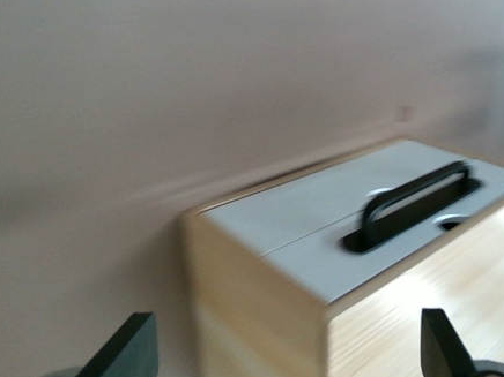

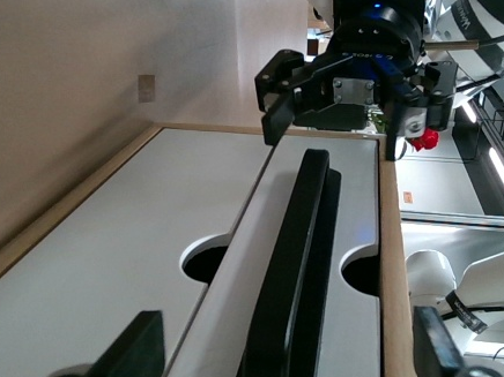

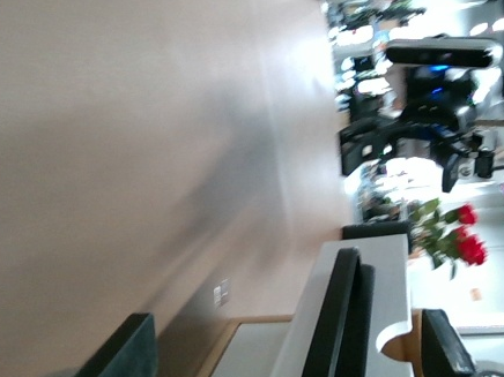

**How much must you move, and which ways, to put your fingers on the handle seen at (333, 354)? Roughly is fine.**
right by 2 cm / down by 5 cm / forward by 7 cm

